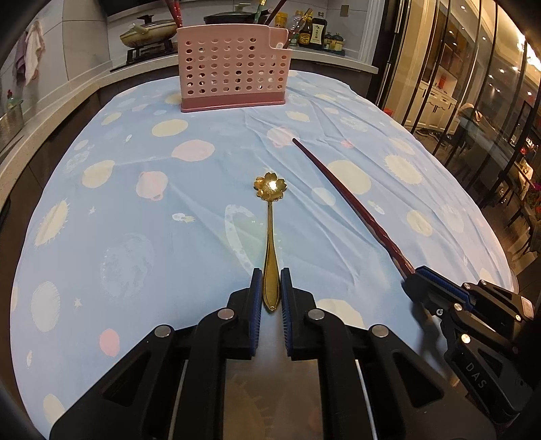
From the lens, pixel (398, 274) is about 14 cm away.
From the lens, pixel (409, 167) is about 25 cm away.
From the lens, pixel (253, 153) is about 22 cm away.
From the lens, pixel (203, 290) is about 12 cm away.
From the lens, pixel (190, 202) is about 17 cm away.
